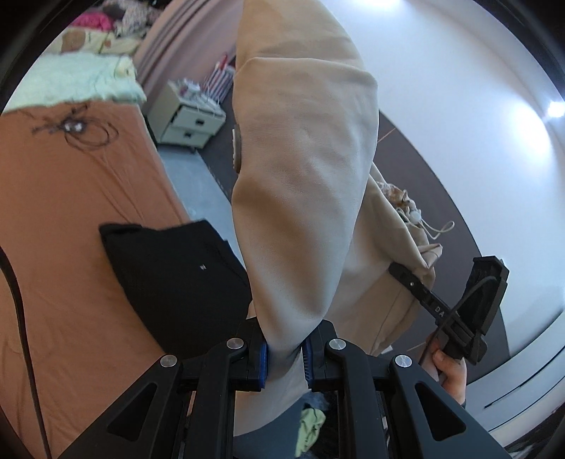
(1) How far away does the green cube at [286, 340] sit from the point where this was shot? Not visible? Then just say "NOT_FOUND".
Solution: NOT_FOUND
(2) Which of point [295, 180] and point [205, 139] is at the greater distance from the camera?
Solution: Point [205, 139]
